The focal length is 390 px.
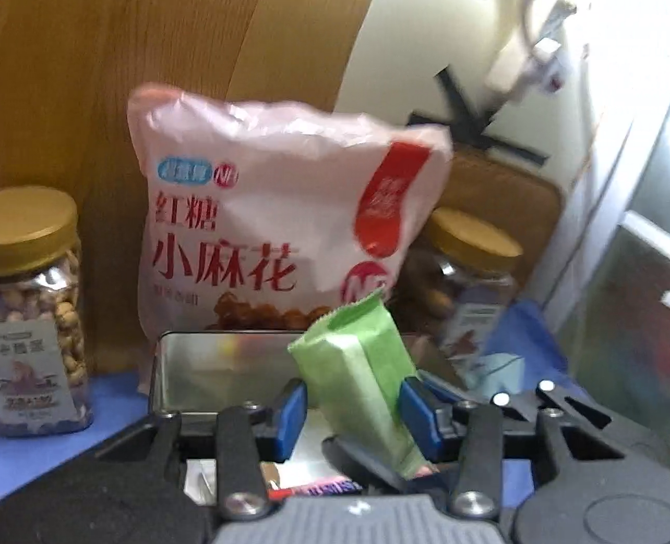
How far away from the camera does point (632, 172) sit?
419 millimetres

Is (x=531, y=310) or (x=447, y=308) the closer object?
(x=447, y=308)

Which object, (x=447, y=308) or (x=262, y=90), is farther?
(x=447, y=308)

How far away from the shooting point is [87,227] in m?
0.25

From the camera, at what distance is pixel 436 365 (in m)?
0.29

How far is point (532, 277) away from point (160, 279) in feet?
1.74

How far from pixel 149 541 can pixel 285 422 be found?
59mm

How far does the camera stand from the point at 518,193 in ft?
1.36

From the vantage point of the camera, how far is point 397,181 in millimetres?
288

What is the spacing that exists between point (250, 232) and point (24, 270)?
143 mm

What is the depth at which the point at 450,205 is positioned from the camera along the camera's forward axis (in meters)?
0.38

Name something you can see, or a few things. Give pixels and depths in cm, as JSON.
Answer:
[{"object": "open metal tin", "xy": [213, 372], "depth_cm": 24.1}, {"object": "glossy pink bag", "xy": [276, 231], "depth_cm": 24.6}]

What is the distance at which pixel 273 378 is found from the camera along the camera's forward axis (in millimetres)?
255

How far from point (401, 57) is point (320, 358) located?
273 millimetres

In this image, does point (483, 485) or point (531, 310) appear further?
point (531, 310)

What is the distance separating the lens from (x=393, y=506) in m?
0.06

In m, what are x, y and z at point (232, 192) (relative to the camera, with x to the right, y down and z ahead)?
(-0.062, -0.049, 0.227)

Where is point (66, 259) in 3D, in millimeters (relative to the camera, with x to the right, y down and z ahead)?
(-163, -10, 195)
